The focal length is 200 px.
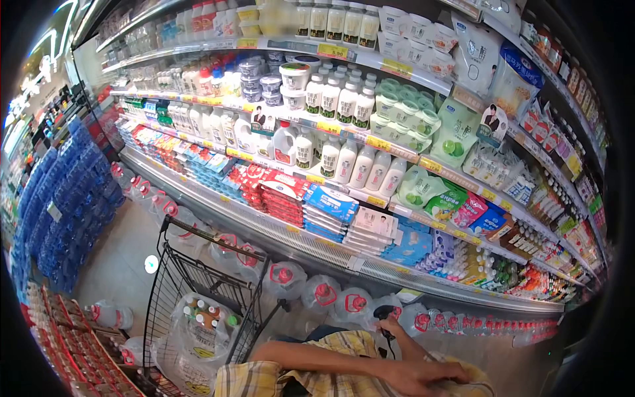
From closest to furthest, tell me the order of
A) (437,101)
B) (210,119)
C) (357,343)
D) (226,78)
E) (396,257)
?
(357,343) → (437,101) → (226,78) → (210,119) → (396,257)

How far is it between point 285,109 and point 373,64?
383 mm

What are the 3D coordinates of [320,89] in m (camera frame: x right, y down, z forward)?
(0.033, -0.365, 0.652)

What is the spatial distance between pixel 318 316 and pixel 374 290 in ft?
1.38

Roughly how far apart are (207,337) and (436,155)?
1.35m

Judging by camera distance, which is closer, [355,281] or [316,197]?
[316,197]

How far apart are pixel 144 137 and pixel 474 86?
198.8 centimetres

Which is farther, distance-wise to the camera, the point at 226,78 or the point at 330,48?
the point at 226,78

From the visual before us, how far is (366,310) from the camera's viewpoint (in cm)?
101.2

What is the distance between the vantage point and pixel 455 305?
1009 millimetres

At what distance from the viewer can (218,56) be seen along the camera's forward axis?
82.6 centimetres

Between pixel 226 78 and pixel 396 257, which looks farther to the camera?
pixel 396 257

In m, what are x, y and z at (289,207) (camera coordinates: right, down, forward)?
(-0.114, 0.078, 1.092)

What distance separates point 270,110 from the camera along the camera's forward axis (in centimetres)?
73.7

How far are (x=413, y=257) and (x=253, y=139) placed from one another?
3.546 ft

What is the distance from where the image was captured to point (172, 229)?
4.402ft

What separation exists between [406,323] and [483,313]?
0.77 metres

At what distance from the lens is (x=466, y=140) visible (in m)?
0.54

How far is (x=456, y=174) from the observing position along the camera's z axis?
626mm

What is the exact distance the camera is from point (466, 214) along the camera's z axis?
30.88 inches

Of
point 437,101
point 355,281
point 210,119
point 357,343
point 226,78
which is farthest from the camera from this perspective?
point 355,281

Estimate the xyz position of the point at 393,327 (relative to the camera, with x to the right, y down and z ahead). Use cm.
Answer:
(27.2, 44.2, 51.7)

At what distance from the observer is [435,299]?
1005 mm
